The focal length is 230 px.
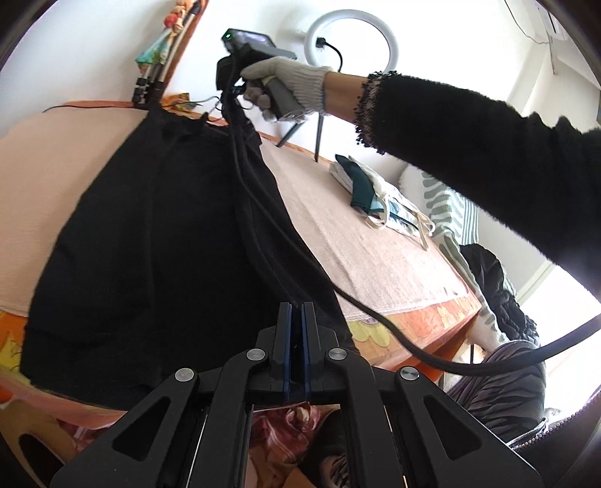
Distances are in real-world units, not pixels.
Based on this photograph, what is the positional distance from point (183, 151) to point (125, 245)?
0.679ft

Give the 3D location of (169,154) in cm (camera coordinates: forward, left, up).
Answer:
(25.4, 16.7, 12.7)

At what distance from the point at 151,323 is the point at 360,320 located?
0.178 meters

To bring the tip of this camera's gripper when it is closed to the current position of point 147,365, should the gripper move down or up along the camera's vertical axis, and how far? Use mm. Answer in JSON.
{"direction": "down", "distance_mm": 23}

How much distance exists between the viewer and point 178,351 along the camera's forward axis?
0.103 metres

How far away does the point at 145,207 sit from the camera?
16.6 centimetres

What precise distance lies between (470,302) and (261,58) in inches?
26.96

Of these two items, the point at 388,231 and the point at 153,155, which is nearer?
the point at 153,155

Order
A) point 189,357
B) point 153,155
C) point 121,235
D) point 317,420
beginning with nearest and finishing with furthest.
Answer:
point 189,357, point 121,235, point 153,155, point 317,420

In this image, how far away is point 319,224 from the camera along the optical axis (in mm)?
316

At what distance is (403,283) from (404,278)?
0.017 m

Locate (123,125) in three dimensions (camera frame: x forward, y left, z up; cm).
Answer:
(27.4, 30.0, 21.7)

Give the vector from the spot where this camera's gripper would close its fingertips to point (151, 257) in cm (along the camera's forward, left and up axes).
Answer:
(0.6, 9.9, 2.9)

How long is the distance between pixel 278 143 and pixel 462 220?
91.4 centimetres

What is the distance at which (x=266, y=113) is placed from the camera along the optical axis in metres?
0.266

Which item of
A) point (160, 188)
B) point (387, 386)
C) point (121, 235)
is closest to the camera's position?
point (387, 386)

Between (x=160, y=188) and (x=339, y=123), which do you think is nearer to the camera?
(x=160, y=188)

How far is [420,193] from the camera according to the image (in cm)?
80.9

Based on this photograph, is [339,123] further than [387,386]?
Yes

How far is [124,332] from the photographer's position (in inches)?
3.66

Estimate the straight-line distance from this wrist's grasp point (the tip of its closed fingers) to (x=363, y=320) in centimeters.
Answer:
11.0

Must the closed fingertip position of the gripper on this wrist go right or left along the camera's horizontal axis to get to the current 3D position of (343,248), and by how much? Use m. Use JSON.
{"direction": "right", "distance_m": 0.063}

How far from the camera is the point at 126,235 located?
0.450 ft

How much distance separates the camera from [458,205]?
832 millimetres

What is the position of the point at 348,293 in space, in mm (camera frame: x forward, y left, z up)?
(231, -54, -45)

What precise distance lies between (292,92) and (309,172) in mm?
262

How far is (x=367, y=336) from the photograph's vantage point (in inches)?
7.83
